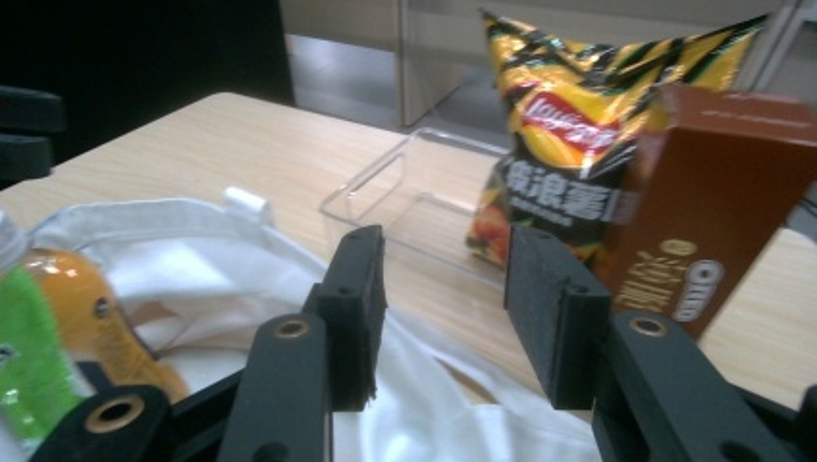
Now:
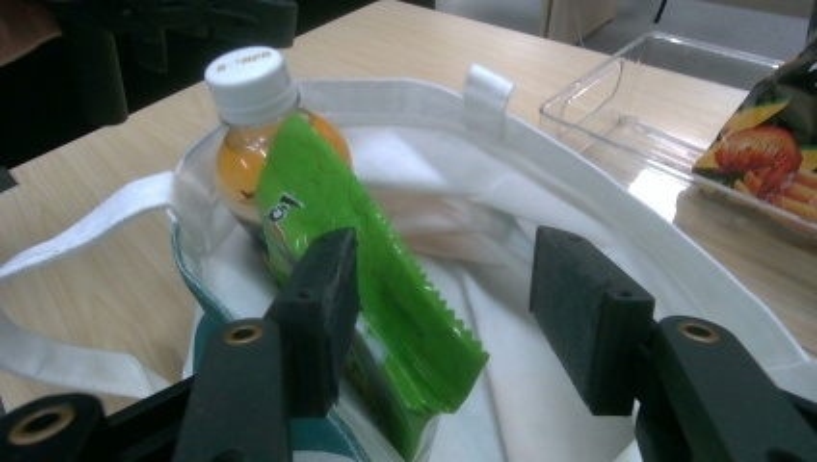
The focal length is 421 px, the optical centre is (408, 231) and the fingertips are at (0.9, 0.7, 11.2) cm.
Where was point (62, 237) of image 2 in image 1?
out of view
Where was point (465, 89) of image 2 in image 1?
[228, 207]
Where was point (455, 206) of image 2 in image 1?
[251, 303]
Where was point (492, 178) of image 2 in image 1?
[277, 275]
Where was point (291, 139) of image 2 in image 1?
[11, 294]
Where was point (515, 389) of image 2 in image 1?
out of view
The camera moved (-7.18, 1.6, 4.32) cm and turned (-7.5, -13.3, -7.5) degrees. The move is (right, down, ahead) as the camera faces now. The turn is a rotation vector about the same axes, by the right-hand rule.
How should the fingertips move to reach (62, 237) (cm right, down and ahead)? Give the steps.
Same point in image 1: out of view, so can't triangulate
Depth ~ 18.4 cm
Right of the camera ~ -15.3 cm
Down from the camera ~ 0.3 cm
From the fingertips = (right, down, depth) - fingertips = (-15.3, 0.3, 18.4) - (0.9, 0.7, 11.2) = (-16.2, -0.4, 7.2) cm
If I closed now, would that point be between the fingertips? no
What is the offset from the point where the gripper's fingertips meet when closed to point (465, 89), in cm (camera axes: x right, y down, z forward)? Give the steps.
Same point in image 1: (228, 207)
Lens distortion: small
Corrected for the turn = (228, 207) rotated by (7.5, 13.3, 7.5) degrees = (340, 138)
Parallax in x = 340 - 465 = -125 px
Pixels from centre = 340 - 408 = -68 px
Depth = (focal length * move right - pixels from centre * move ahead) / parallax = (421 * (-7.18) - (-68) * 4.32) / (-125) = (-3022.78 - (-293.76)) / (-125) = -2729.02 / (-125) = 21.8 cm
Right of the camera = (x - centre x) * depth / focal length = (465 - 408) * 21.8 / 421 = 3.0 cm
Down from the camera = (y - centre y) * depth / focal length = (89 - 231) * 21.8 / 421 = -7.4 cm
From the fingertips = (right, down, depth) - fingertips = (3.0, -7.4, 21.8) - (0.9, 0.7, 11.2) = (2.1, -8.1, 10.6) cm
If I closed now, would that point be between the fingertips? no
